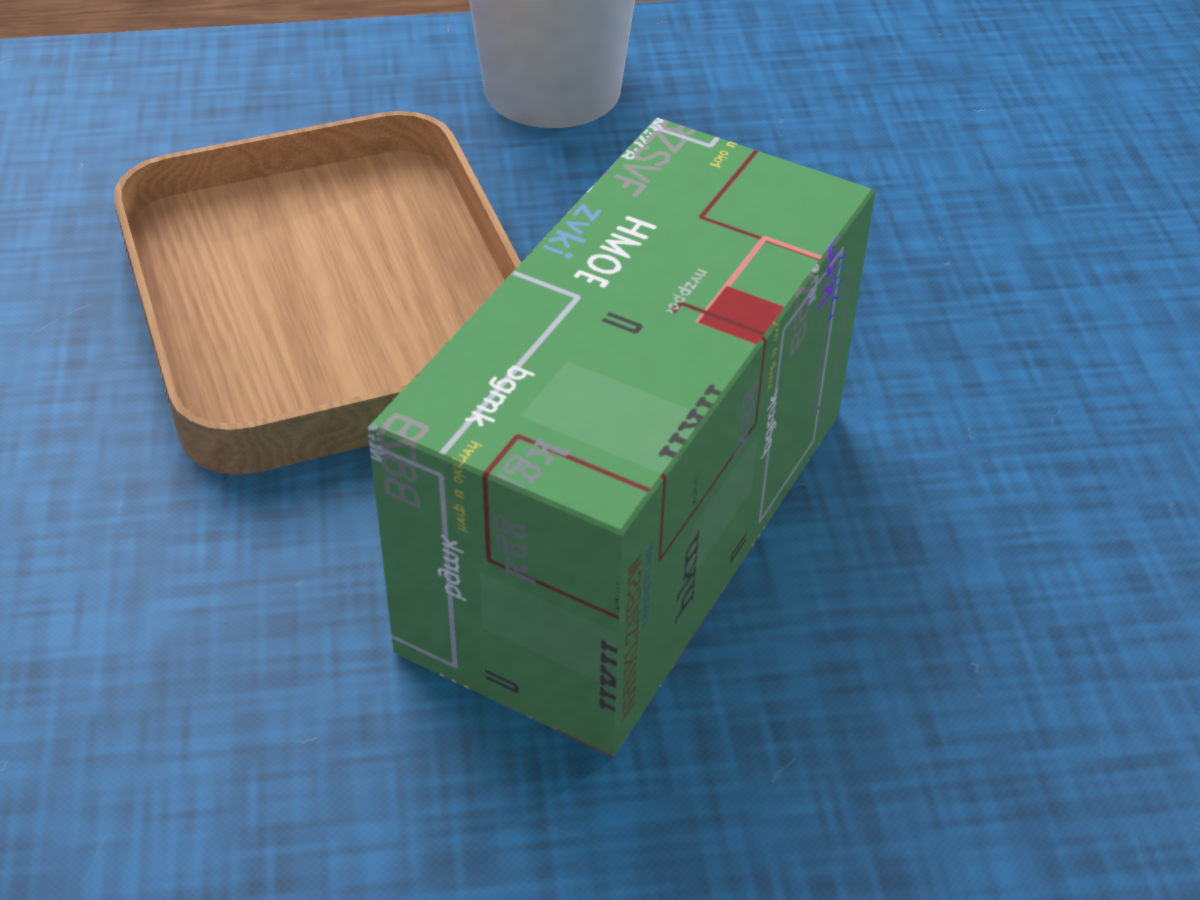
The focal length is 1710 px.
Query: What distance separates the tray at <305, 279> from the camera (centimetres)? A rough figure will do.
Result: 50
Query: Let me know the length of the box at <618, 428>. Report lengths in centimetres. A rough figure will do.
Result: 15
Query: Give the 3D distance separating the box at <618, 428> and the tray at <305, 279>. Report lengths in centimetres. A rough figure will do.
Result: 18
